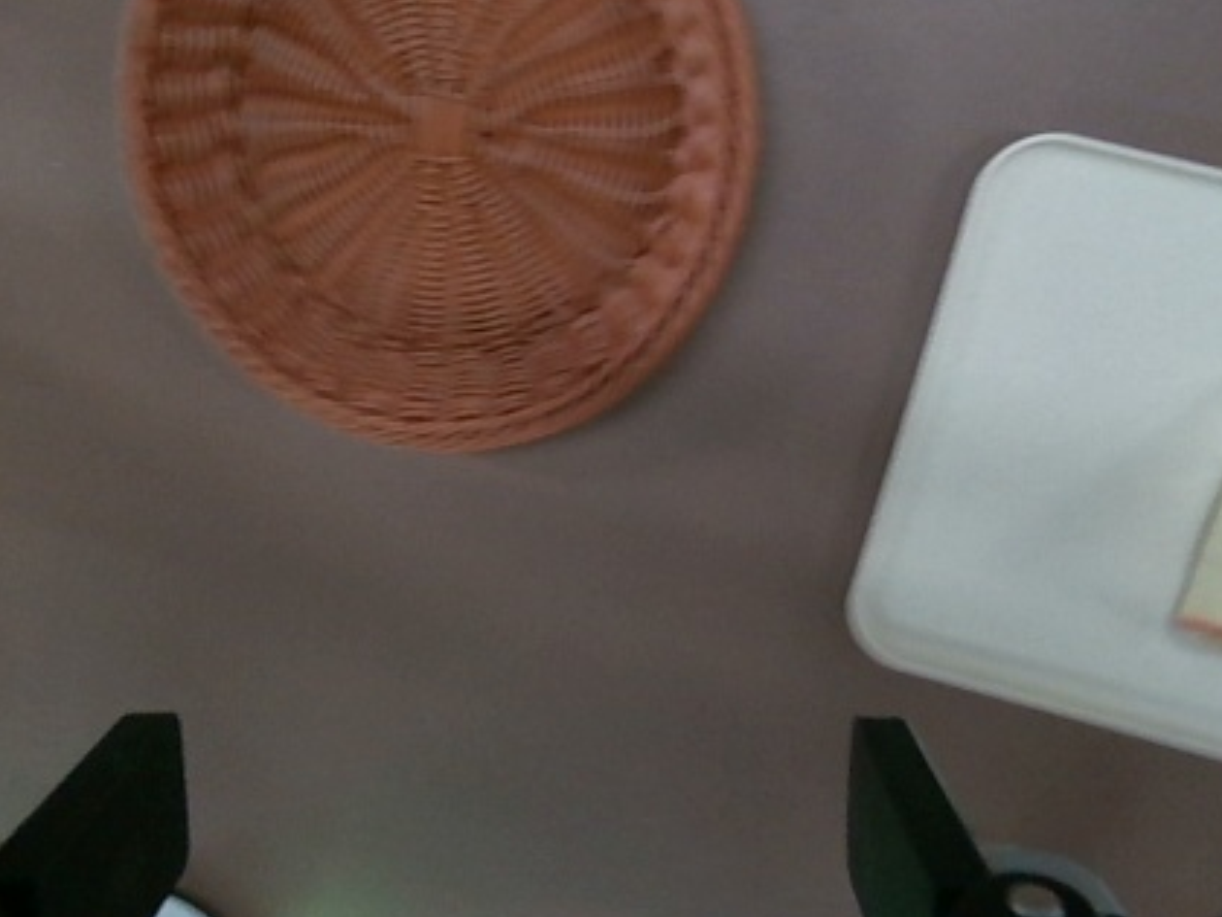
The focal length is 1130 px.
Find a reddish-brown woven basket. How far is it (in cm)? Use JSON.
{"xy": [443, 97], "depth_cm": 53.1}
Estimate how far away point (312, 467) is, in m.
0.60
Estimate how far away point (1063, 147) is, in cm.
50.0
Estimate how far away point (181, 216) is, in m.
0.54
